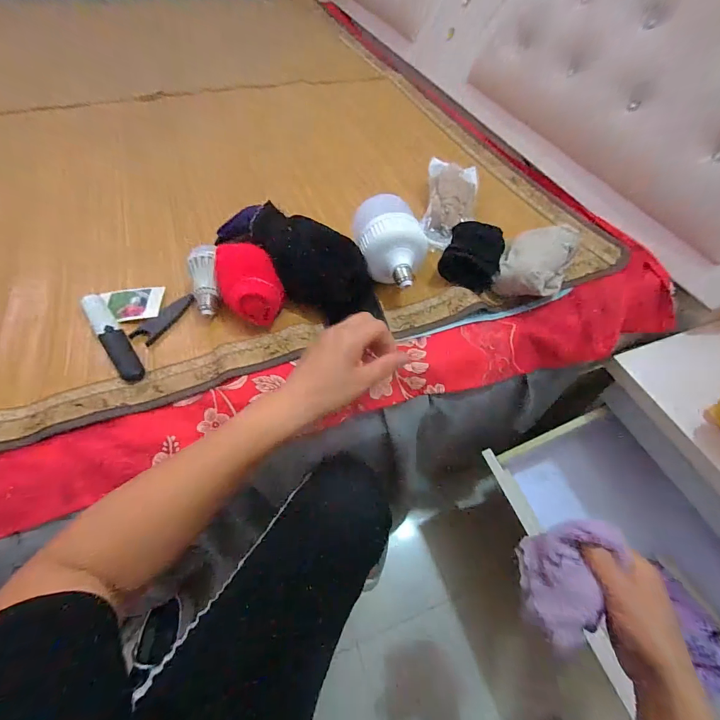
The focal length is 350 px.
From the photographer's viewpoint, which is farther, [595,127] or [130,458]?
[595,127]

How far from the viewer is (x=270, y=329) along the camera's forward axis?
0.452 metres

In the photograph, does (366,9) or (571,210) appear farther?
(366,9)

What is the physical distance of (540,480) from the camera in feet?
2.095

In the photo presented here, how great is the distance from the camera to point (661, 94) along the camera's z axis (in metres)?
0.570

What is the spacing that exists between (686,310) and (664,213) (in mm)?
176

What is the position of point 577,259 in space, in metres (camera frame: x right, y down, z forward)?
(0.338, -0.155, 0.543)

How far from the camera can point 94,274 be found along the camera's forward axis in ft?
1.722

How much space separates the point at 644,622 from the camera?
11.40 inches

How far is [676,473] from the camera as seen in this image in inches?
18.32

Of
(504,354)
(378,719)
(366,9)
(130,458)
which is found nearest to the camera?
(130,458)

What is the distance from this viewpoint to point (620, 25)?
0.596 m

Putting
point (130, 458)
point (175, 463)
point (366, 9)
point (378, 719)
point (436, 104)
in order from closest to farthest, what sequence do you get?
point (175, 463)
point (130, 458)
point (378, 719)
point (436, 104)
point (366, 9)

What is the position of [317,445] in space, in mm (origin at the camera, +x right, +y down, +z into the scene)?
(-49, 101, 418)

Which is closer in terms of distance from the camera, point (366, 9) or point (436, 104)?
point (436, 104)

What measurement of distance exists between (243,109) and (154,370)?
0.672 m

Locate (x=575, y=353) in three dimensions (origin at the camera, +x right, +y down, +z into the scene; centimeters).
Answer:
(30.9, -0.9, 50.1)

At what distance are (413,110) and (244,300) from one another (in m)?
0.768

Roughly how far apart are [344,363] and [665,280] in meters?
0.525

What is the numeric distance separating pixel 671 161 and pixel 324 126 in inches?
26.51

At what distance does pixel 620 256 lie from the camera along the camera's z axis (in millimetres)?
551

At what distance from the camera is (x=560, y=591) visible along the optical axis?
0.313 m

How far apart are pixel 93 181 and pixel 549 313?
800 mm
